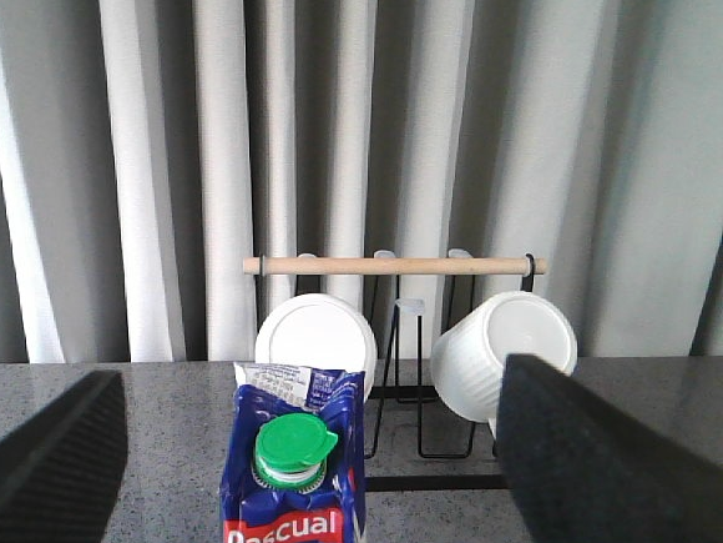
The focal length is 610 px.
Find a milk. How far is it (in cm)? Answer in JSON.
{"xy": [296, 503], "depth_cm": 24.7}
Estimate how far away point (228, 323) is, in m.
0.668
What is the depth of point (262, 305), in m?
0.666
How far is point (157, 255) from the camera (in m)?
0.625
